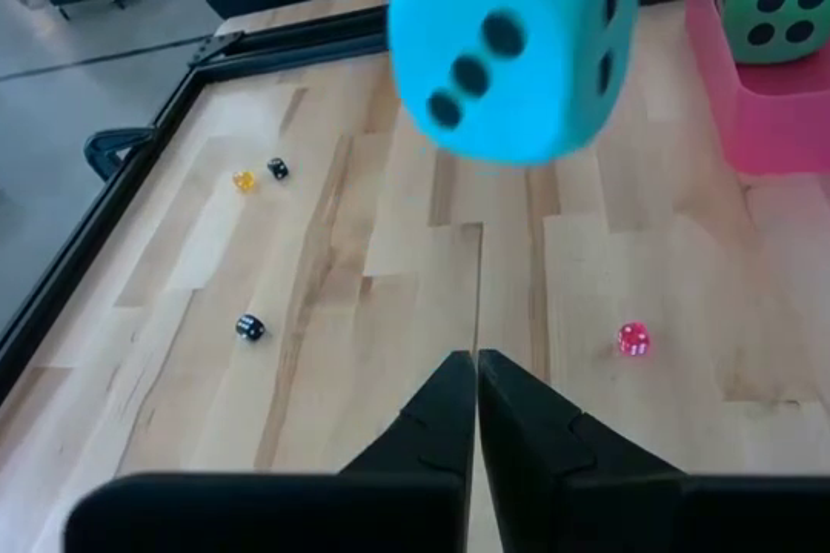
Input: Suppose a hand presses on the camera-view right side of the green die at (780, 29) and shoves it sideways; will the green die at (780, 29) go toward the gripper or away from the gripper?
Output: Toward the gripper
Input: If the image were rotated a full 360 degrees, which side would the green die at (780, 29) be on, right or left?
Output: Right
